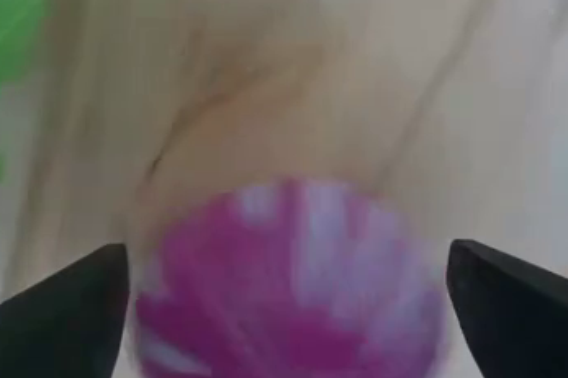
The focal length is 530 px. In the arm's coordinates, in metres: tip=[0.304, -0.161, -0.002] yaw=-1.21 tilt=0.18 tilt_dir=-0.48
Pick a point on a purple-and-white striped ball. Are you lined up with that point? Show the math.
Purple-and-white striped ball: pixel (290, 311)
Where the gripper would land: (290, 260)
Gap right in the image ≈ -0.003 m
Gap up in the image ≈ -0.004 m
Image right, in the arm's axes = (cos(yaw), sin(yaw)) = (cos(-1.21), sin(-1.21)) = (0.353, -0.936)
Image up, in the arm's axes = (-sin(yaw), cos(yaw)) = (0.936, 0.353)
Move = gap right × image right + gap up × image up = -0.003 × (0.353, -0.936) + (-0.004) × (0.936, 0.353) = (-0.005, 0.001) m
Target = tip + move = (0.304, -0.161) + (-0.005, 0.001) = (0.299, -0.160) m
Length of the move = √((-0.005)² + 0.001²) = 0.005 m
Lined up (within 0.02 m)? 0.005 < 0.02, so yes
